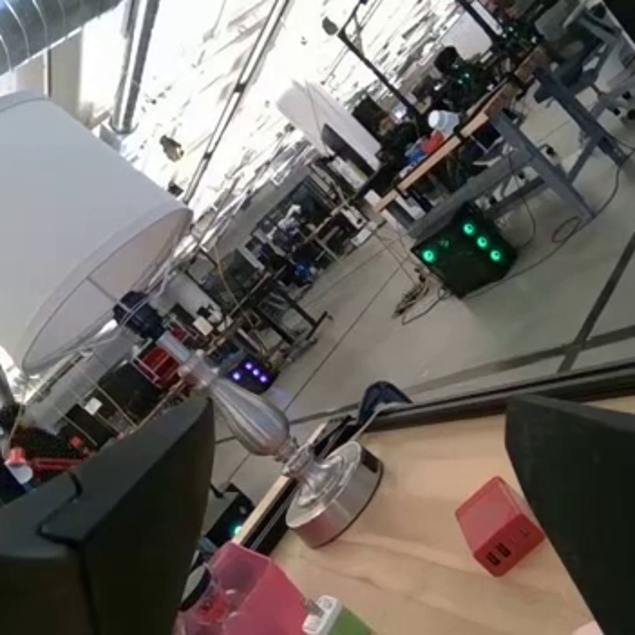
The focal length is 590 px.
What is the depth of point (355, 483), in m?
0.645
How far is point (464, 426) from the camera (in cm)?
60.0
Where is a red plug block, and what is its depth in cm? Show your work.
Location: (498, 525)
Opposite edges: (470, 496), (522, 556)
Apparent size = √((522 − 470)² + (556 − 496)²) = 79 px
Physical size ≈ 5.5 cm
Distance = focal length × physical size ÷ apparent size = 590 × 5.5 ÷ 79 = 41.1 cm
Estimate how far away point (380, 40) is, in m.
3.972
